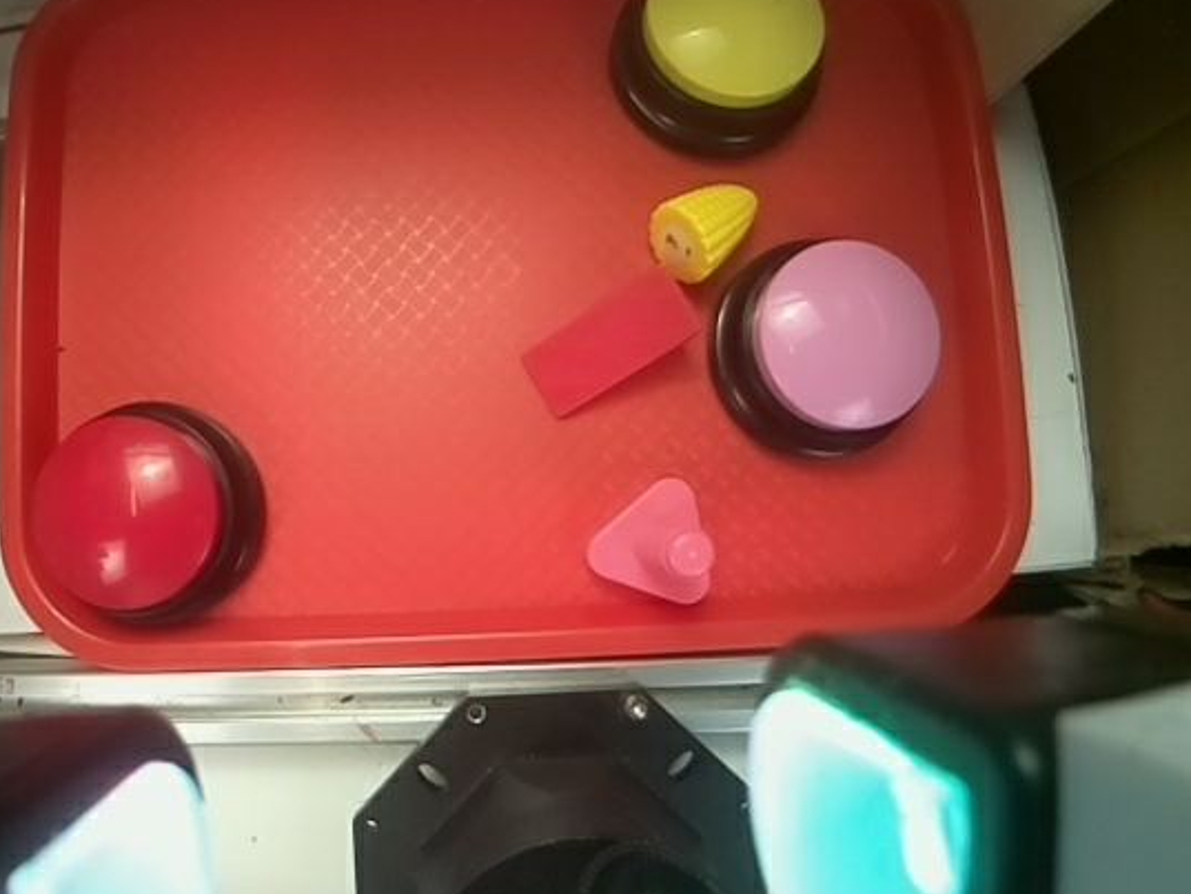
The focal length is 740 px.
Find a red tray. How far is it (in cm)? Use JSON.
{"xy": [324, 194], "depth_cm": 30.6}
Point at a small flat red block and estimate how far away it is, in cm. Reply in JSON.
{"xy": [611, 347], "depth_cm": 28.9}
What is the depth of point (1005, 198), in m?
0.312
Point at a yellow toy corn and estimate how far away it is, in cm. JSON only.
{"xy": [701, 229], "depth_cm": 27.3}
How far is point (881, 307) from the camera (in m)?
0.269
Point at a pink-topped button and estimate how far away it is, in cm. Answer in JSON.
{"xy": [839, 342], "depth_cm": 26.8}
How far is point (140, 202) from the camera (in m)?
0.306
